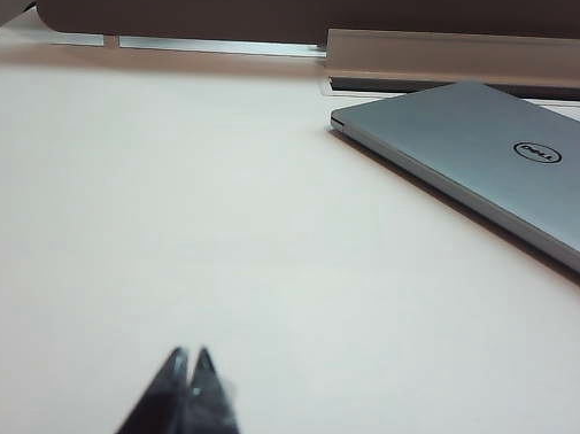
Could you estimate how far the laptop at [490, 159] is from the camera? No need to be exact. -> 472 mm
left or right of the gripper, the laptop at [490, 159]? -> right
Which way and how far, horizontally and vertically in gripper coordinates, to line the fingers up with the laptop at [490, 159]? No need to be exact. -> 231 mm to the right, 149 mm down
